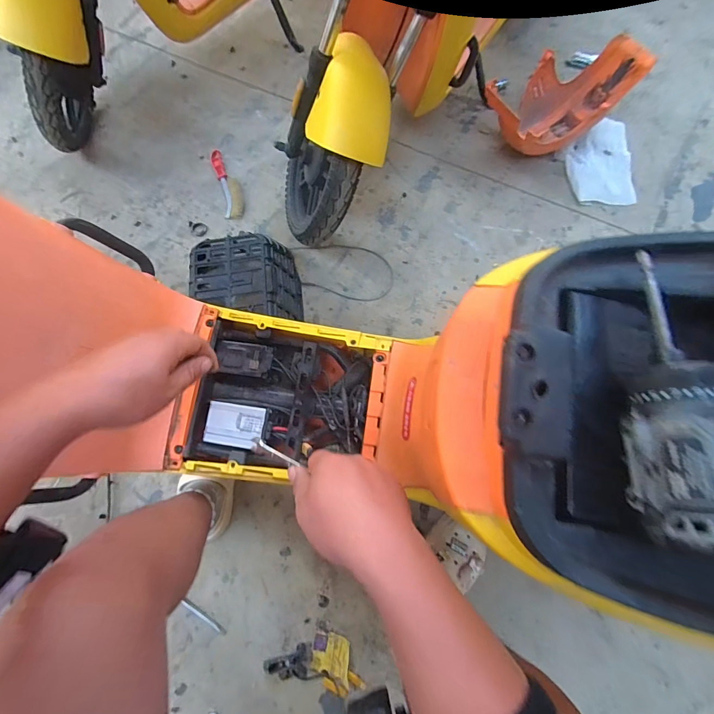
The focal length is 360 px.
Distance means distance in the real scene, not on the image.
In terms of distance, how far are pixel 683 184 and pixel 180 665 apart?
1741mm

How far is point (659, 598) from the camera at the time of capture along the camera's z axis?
0.676ft

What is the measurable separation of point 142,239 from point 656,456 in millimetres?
1150

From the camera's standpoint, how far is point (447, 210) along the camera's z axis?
1043 millimetres

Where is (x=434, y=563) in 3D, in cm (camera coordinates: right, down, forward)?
(5.5, 14.7, 25.5)

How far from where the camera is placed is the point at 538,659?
0.69m

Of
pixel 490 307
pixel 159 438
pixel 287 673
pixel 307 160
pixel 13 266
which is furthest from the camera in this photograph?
pixel 307 160

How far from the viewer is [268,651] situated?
0.70 meters

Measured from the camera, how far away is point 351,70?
25.32 inches

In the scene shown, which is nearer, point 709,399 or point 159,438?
point 709,399

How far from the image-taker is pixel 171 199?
1022 mm

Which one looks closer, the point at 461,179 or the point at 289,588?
the point at 289,588

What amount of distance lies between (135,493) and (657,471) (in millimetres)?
898

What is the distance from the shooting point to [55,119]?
875 mm

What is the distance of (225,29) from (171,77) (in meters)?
0.24

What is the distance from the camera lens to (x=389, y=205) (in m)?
1.01

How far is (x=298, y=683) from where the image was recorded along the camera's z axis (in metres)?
0.67

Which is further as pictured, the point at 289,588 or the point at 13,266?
the point at 289,588

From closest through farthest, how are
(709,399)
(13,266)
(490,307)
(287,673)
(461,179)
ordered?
(709,399)
(490,307)
(13,266)
(287,673)
(461,179)

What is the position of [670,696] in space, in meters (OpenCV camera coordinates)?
(0.608, 0.659, 0.692)

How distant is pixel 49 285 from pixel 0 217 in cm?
8.4

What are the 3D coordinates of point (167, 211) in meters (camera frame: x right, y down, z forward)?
(-0.538, -0.412, 1.012)

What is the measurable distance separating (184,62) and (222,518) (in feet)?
4.77
